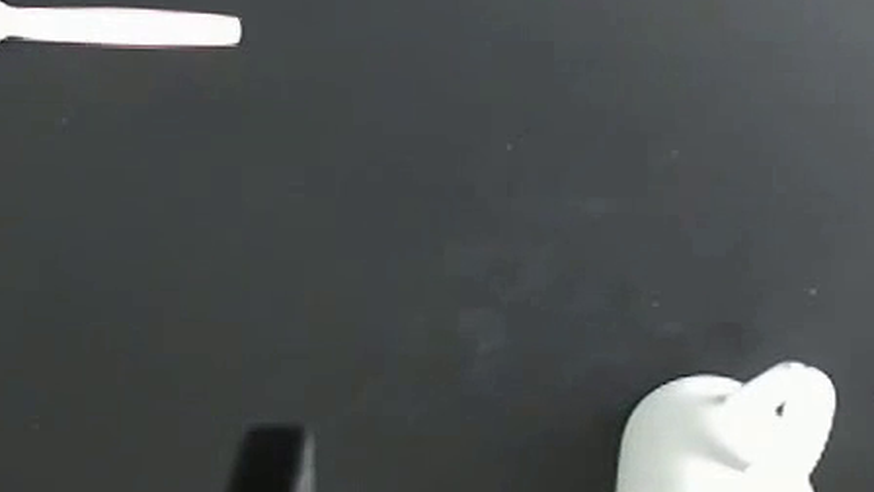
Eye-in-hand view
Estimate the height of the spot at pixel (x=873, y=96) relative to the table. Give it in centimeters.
0 cm.
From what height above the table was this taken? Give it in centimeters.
56 cm.
